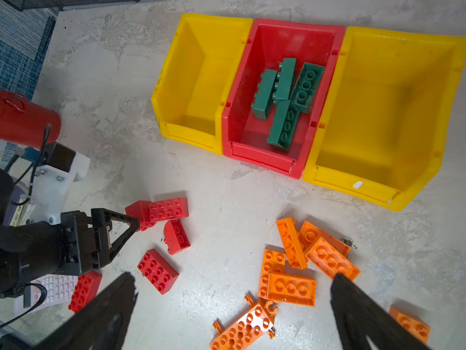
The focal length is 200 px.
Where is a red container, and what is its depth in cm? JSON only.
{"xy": [278, 40], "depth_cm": 28.6}
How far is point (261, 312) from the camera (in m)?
0.27
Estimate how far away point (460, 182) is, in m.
0.26
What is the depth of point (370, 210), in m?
0.28
